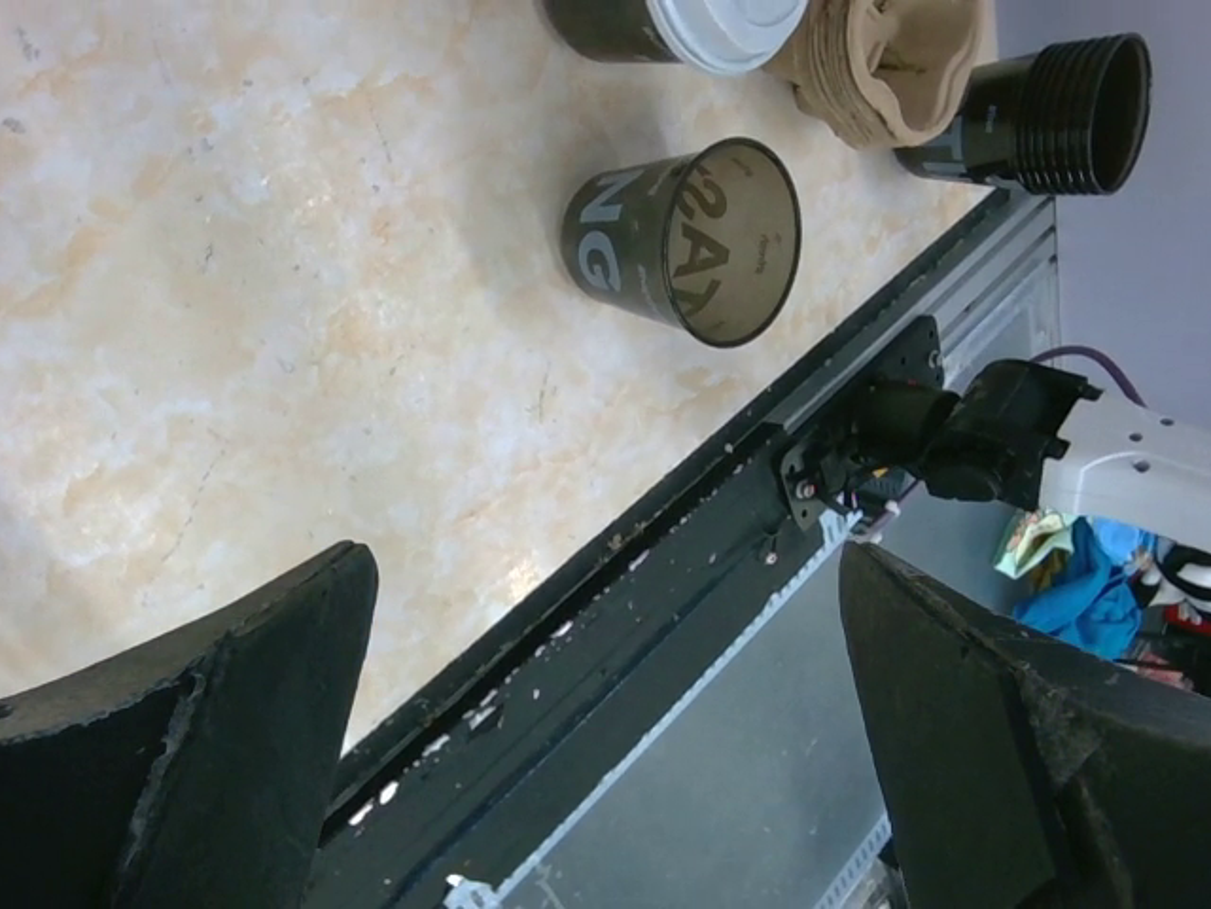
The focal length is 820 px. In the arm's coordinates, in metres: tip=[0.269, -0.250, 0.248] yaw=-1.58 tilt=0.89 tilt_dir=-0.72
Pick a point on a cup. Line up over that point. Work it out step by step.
Cup: pixel (638, 260)
Where the gripper would land: (235, 394)
Gap right in the image ≈ 0.150 m
Gap up in the image ≈ 0.052 m
Image right, in the arm's axes = (cos(yaw), sin(yaw)) = (cos(-1.58), sin(-1.58)) = (-0.009, -1.000)
Image up, in the arm's axes = (-sin(yaw), cos(yaw)) = (1.000, -0.009)
Move = gap right · image right + gap up · image up = 0.150 · (-0.009, -1.000) + 0.052 · (1.000, -0.009) = (0.051, -0.150) m
Target = tip + move = (0.269, -0.250) + (0.051, -0.150) = (0.320, -0.400) m
Distance to move = √(0.051² + (-0.150)²) = 0.158 m
Lined up before moving (within 0.02 m)? 0.158 ≥ 0.02, so no
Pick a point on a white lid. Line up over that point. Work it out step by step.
White lid: pixel (727, 36)
Where the gripper would land: (235, 394)
Gap right in the image ≈ 0.162 m
Gap up in the image ≈ 0.136 m
Image right, in the arm's axes = (cos(yaw), sin(yaw)) = (cos(-1.58), sin(-1.58)) = (-0.009, -1.000)
Image up, in the arm's axes = (-sin(yaw), cos(yaw)) = (1.000, -0.009)
Move = gap right · image right + gap up · image up = 0.162 · (-0.009, -1.000) + 0.136 · (1.000, -0.009) = (0.135, -0.163) m
Target = tip + move = (0.269, -0.250) + (0.135, -0.163) = (0.404, -0.413) m
Distance to move = √(0.135² + (-0.163)²) = 0.212 m
Lined up before moving (within 0.02 m)? 0.212 ≥ 0.02, so no
